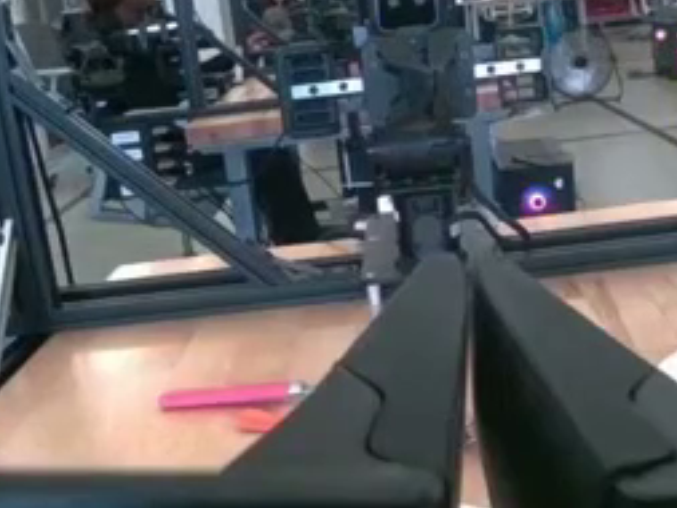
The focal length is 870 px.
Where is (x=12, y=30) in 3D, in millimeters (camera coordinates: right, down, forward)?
(-280, -193, 742)

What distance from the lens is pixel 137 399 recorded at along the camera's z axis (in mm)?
645

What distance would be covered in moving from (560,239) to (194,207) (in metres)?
0.335

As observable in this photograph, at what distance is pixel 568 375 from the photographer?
0.243ft

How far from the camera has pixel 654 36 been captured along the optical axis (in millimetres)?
4531

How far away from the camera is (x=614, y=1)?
4.545 meters

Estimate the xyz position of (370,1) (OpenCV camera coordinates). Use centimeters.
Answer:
(2.3, -17.8, 59.3)

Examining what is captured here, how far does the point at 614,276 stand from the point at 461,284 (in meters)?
0.677

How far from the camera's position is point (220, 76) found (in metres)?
2.339

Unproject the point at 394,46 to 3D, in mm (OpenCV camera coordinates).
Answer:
(38, -141, 572)

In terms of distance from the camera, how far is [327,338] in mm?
705

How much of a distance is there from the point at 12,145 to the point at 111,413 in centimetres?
26.5

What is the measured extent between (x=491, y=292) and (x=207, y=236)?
0.717 meters

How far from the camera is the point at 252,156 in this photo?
6.985 feet

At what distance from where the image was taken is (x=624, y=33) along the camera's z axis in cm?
465.1

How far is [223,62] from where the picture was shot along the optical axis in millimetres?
2328

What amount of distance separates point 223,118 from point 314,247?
1.198 meters

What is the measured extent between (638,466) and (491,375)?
3.6cm
